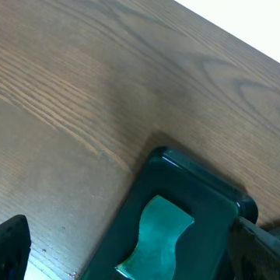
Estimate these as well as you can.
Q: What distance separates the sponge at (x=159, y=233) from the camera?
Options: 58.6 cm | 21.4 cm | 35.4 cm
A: 35.4 cm
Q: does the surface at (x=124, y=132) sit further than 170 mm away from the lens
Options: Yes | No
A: Yes
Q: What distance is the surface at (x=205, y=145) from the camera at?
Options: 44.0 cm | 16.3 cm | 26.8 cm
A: 44.0 cm
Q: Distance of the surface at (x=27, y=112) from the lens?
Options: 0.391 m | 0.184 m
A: 0.391 m
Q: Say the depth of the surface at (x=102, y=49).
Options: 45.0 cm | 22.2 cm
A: 45.0 cm
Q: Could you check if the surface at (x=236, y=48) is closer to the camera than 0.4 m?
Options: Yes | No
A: No
